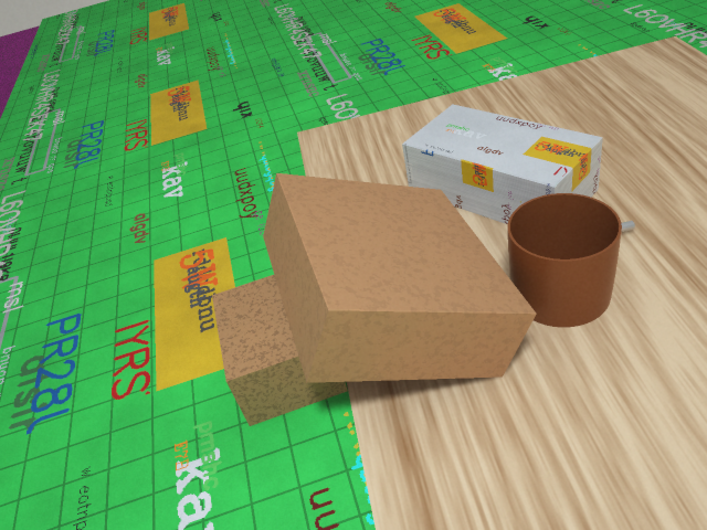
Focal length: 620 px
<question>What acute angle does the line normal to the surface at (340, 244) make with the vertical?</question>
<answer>about 27°</answer>
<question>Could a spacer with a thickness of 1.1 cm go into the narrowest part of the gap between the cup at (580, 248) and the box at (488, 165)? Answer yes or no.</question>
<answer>yes</answer>
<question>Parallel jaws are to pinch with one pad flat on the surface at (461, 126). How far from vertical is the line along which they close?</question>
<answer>about 0°</answer>
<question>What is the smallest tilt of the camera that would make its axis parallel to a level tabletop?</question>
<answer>about 40°</answer>
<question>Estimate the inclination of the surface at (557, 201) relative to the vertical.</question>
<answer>about 0°</answer>
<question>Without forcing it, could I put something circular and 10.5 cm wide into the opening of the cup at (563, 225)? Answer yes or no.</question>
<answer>no</answer>
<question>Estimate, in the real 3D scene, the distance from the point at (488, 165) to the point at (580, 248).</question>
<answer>about 7.5 cm</answer>
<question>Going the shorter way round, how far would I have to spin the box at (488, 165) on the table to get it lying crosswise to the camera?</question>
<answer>about 42°</answer>
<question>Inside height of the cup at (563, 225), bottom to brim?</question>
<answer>about 4.6 cm</answer>
